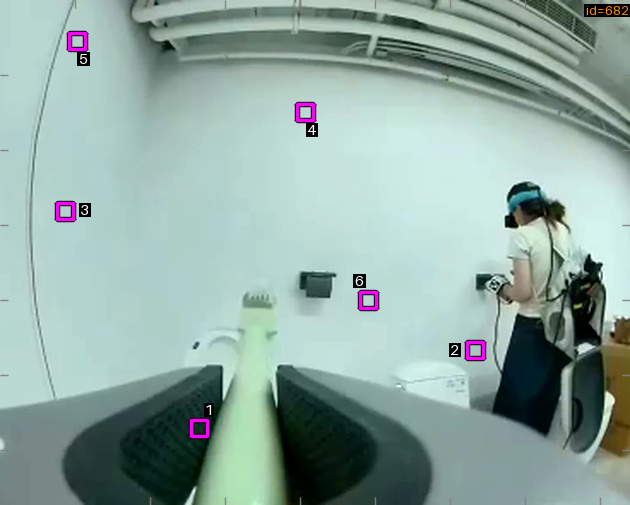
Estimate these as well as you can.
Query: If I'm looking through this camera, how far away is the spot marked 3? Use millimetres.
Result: 743 mm
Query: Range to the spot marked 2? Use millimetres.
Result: 1544 mm
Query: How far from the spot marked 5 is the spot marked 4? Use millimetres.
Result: 1310 mm
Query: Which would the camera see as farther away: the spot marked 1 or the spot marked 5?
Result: The spot marked 5
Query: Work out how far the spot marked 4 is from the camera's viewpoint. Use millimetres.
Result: 1521 mm
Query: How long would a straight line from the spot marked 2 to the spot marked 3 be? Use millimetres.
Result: 2319 mm
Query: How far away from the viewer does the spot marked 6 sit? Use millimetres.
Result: 1460 mm
